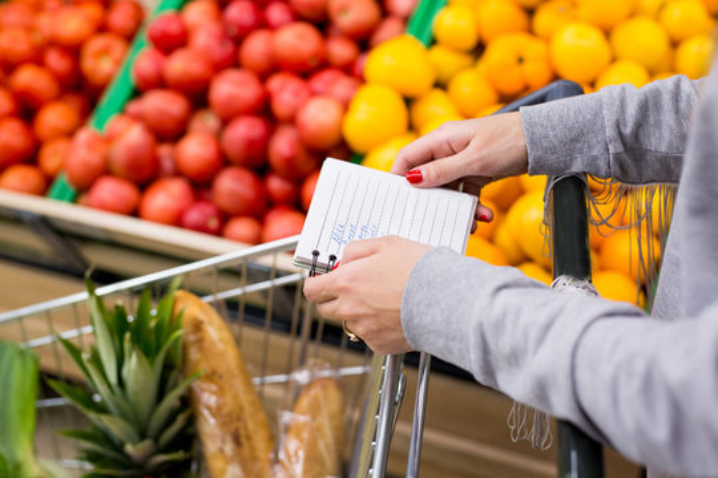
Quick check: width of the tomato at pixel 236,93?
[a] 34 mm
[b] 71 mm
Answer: b
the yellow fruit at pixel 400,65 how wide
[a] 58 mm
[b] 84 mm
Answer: b
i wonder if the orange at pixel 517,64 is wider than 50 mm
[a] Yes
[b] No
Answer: a
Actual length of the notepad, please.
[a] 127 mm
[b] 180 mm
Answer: a
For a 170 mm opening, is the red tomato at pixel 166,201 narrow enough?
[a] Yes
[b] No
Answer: a
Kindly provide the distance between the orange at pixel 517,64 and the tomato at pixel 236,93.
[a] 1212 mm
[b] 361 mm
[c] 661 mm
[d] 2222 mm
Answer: b
